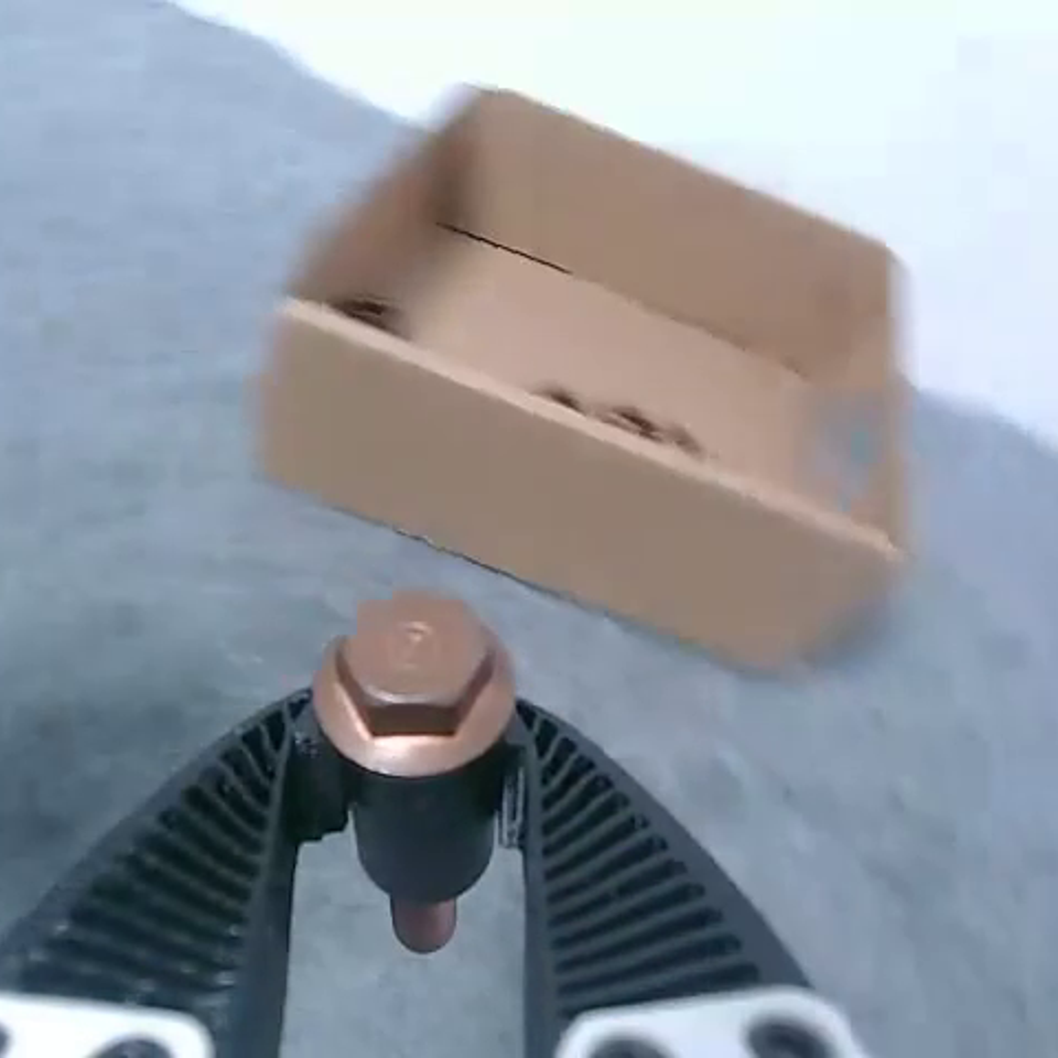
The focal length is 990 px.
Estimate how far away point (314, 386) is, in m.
0.293
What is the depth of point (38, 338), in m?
0.331
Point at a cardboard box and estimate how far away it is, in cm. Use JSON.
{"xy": [538, 270], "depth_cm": 44.1}
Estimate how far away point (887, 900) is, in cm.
28.3
